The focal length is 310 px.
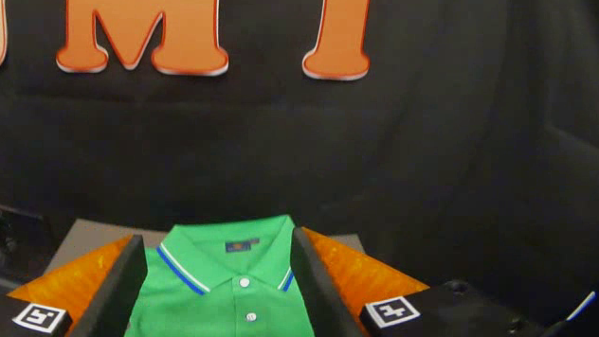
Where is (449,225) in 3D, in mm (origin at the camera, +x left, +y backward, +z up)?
(-643, -1148, -305)

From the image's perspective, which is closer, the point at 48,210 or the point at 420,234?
the point at 48,210

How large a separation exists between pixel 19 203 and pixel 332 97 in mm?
1048

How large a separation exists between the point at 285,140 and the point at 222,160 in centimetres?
17.0

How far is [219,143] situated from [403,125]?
516mm

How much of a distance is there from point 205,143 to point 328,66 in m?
0.365

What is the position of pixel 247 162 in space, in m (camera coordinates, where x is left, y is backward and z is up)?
(0.131, -0.776, 0.017)

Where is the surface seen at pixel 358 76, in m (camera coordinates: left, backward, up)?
(-0.155, -0.718, 0.251)

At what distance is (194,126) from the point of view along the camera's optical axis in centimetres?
68.3

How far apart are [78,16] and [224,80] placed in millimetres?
383

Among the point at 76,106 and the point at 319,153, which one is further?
the point at 319,153

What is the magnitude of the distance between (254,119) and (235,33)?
0.237 metres

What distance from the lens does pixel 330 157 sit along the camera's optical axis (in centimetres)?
83.4

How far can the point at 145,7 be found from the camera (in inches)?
19.16

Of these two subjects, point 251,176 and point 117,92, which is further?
point 251,176

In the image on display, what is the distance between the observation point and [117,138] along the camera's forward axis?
0.650 metres

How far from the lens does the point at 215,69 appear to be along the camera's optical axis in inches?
24.16

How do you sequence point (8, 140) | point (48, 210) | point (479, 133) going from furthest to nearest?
1. point (479, 133)
2. point (48, 210)
3. point (8, 140)

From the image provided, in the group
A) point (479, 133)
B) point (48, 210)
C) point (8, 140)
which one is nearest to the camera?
point (8, 140)

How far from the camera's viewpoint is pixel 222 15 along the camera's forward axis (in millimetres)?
548

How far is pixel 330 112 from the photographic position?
0.753 meters

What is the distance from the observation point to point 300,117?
0.740 meters

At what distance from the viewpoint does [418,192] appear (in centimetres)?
103.1
